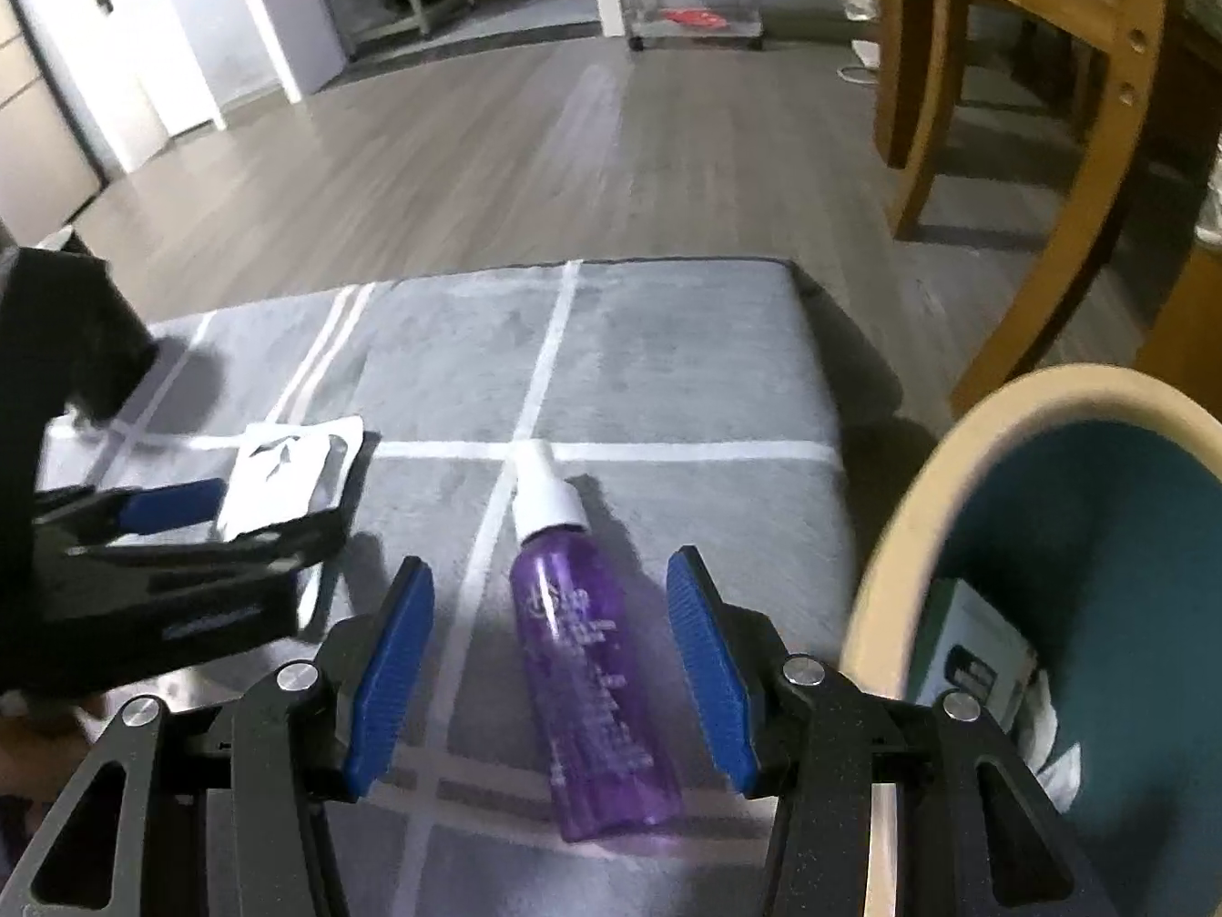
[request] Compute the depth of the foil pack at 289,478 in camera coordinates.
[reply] About 9 inches.
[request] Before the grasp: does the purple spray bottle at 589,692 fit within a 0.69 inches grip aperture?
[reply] no
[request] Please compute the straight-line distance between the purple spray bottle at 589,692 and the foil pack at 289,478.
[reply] I'd say 6 inches.
